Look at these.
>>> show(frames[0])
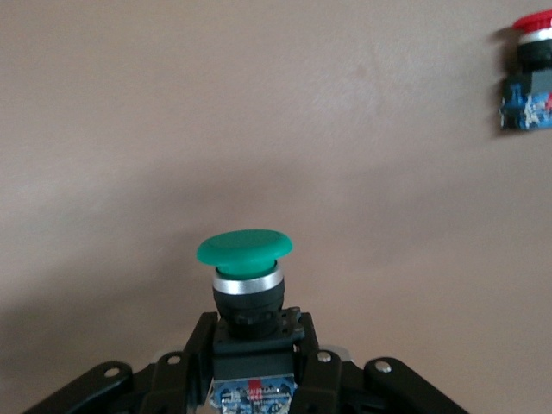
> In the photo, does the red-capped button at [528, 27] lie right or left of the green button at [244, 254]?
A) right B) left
A) right
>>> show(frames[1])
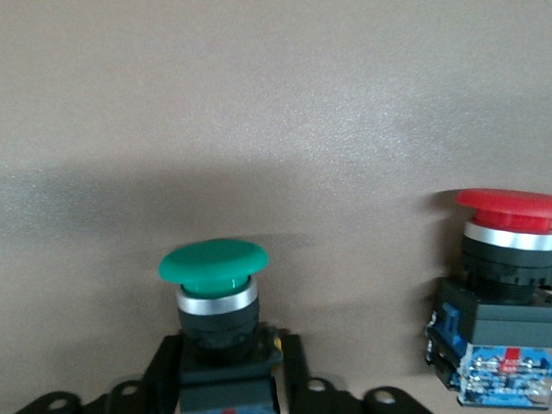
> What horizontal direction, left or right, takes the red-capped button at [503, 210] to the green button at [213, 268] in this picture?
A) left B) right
A) left
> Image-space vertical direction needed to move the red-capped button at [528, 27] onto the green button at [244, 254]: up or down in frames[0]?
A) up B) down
B) down
